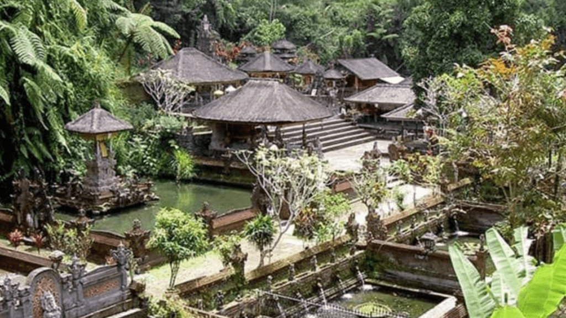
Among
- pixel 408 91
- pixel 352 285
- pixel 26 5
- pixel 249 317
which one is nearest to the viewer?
pixel 249 317

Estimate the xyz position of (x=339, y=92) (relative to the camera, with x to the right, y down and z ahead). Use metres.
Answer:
(3.19, -3.79, 43.22)

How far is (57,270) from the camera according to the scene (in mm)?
12242

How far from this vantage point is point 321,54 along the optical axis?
177ft

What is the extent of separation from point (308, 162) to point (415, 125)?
58.4ft

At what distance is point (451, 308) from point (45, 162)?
45.5ft

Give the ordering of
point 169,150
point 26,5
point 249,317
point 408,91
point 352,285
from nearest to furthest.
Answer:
point 249,317 → point 352,285 → point 26,5 → point 169,150 → point 408,91

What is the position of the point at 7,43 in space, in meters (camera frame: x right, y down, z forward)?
(-7.55, -3.16, 20.81)

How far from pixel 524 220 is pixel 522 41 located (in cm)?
1480

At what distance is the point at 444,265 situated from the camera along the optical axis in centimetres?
1645

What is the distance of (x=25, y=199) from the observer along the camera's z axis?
17719 millimetres

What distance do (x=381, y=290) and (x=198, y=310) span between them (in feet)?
17.5

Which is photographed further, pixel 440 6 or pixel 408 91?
pixel 408 91

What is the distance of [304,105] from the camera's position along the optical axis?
27.3 meters

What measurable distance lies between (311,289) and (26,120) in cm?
1087

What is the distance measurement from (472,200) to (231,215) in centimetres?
817

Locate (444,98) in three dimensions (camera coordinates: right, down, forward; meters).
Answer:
(6.03, -2.27, 28.44)

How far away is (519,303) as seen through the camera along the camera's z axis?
5562 mm

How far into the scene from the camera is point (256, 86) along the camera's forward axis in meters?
27.2

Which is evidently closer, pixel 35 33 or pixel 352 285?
pixel 352 285

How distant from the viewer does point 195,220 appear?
49.1ft

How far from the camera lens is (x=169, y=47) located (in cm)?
3088

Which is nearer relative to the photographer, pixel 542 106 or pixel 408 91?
pixel 542 106
